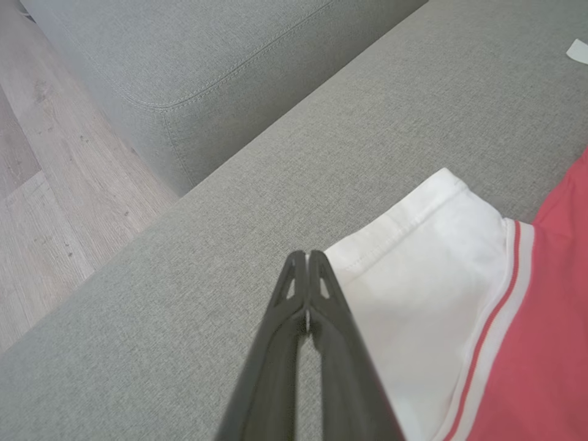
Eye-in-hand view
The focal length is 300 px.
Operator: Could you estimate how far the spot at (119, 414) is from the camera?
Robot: 18.5 cm
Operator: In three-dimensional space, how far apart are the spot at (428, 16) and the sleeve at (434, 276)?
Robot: 30.8 cm
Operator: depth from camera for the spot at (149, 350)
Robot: 20.2 cm
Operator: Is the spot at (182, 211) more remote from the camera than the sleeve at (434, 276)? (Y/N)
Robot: Y
